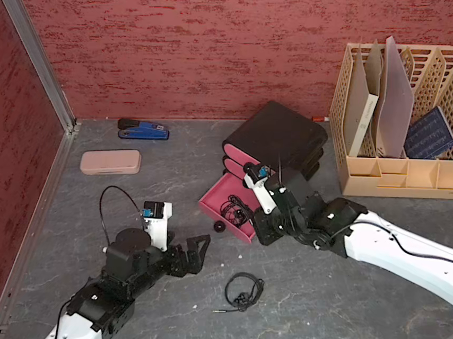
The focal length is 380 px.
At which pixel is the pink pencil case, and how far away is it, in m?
(93, 162), 1.108 m
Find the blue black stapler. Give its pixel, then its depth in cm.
(129, 128), 118.7 cm
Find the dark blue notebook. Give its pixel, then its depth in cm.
(430, 135), 103.4 cm
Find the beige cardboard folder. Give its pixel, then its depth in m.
(361, 109), 0.912 m
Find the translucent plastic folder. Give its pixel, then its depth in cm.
(398, 99), 101.3 cm
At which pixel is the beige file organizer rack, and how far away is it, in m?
(396, 114), 1.033 m
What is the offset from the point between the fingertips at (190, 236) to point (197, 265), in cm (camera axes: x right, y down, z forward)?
2.4, 3.6, -9.2
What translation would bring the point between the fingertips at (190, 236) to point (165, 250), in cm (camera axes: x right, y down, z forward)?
-3.6, 0.7, -9.7
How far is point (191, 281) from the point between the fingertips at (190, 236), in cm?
15.2
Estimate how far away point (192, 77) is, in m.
1.14
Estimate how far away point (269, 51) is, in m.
1.06
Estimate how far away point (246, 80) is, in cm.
114.6
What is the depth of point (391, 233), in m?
0.54
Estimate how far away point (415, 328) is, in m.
0.84
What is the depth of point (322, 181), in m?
1.09
